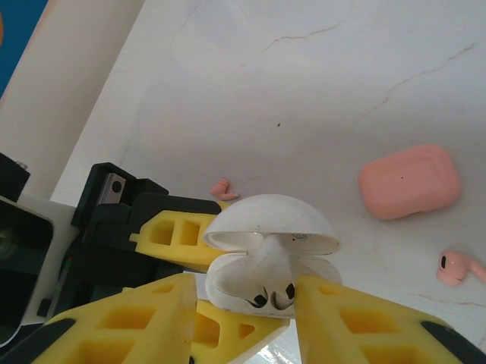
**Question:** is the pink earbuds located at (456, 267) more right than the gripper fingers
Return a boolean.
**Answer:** true

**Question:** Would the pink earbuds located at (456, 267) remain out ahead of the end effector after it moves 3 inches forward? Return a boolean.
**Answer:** false

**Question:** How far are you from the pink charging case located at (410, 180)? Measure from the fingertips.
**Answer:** 15.4 centimetres

